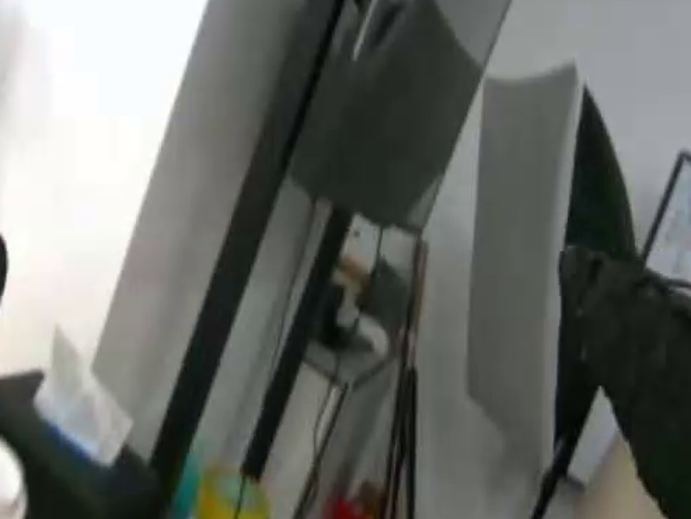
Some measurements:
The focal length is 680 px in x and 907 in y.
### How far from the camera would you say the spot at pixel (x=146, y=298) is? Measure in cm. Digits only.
91.8

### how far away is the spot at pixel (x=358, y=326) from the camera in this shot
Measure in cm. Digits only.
221.1

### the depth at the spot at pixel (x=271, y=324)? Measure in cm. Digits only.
136.2

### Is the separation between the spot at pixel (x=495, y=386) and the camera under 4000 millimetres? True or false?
true

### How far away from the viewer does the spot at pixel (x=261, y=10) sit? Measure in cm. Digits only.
94.0

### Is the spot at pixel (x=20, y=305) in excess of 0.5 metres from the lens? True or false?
true

